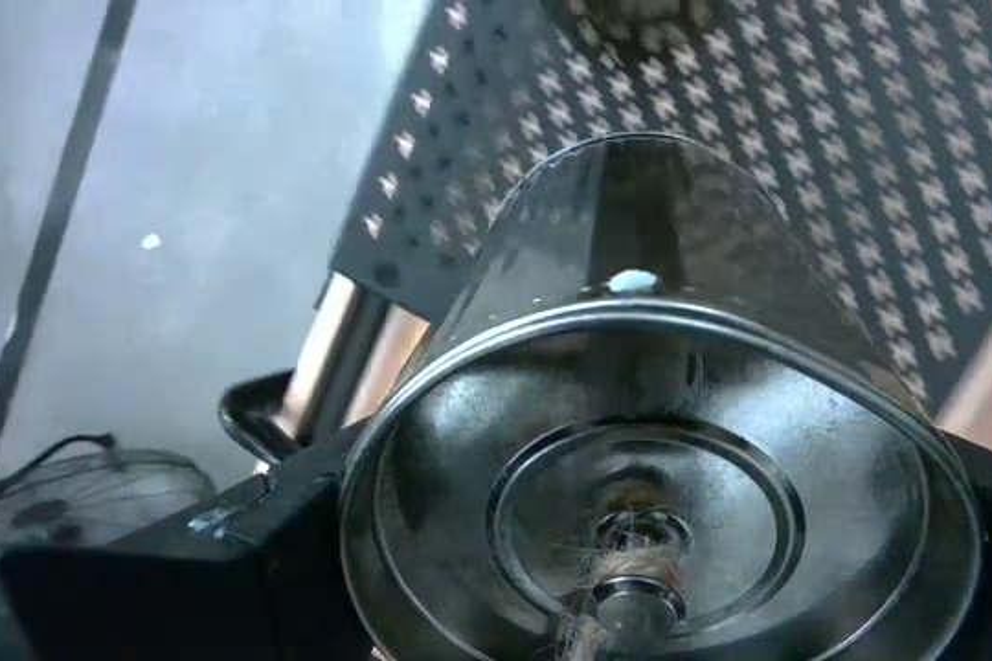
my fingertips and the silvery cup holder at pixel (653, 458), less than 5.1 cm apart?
yes
